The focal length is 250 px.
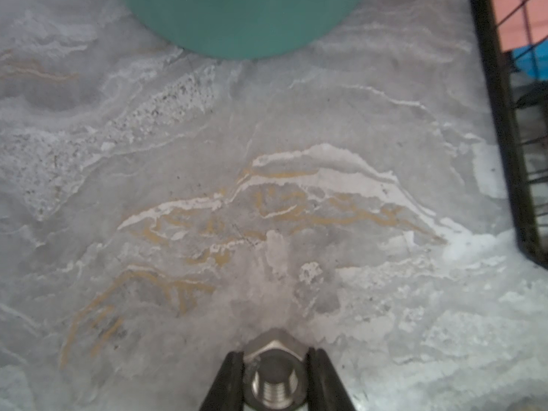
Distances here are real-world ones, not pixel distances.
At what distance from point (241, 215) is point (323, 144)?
4.2 centimetres

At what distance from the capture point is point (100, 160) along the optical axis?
0.100 meters

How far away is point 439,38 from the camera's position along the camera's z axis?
0.345 ft

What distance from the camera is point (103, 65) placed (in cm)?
10.3

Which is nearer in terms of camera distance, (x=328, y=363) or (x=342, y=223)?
(x=328, y=363)

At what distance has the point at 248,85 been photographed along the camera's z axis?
4.06 inches

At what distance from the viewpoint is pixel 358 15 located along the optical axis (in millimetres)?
105

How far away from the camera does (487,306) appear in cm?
9.9

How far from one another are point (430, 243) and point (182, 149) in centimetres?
10.6

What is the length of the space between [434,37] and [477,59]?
20 mm

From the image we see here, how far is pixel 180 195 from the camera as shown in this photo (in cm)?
10.0

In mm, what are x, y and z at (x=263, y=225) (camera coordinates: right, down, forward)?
(-4, 8, 99)

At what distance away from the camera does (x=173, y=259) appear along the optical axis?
98 millimetres

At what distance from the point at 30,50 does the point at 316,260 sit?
0.453ft

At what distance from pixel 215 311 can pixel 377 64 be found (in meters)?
0.114

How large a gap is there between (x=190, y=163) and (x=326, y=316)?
79 mm

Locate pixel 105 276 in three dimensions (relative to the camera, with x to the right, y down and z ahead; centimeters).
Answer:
(-6.6, 2.6, 9.7)

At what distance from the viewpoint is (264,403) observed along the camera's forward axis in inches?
3.27

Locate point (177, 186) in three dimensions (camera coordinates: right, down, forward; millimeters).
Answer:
(-38, -7, 100)

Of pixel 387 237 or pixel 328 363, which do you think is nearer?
pixel 328 363
